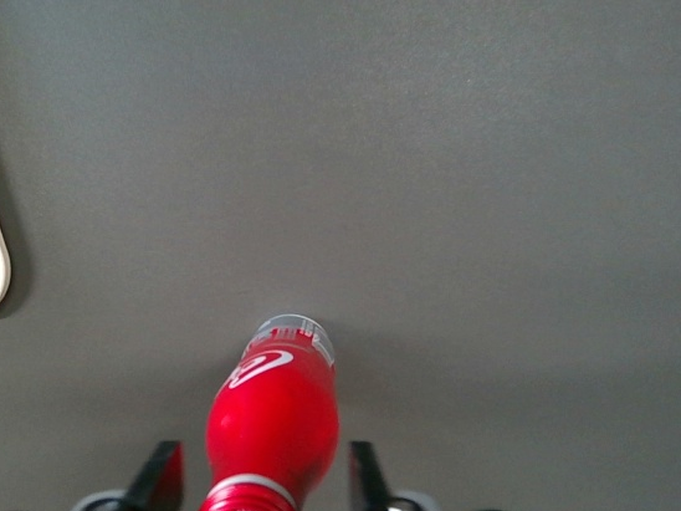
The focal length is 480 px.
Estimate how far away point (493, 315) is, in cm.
28.2
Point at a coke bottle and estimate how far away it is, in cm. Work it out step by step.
Position in the image: (271, 430)
Endpoints: (206, 449), (328, 468)
Span in the image = √((328 - 206)² + (468 - 449)²) = 123 px
Real span ≈ 4.0 cm
Distance from the camera = focal length × real span / span in the image = 480 × 4.0 / 123 = 15.6 cm
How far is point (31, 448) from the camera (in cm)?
30.3
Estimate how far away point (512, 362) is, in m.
0.286
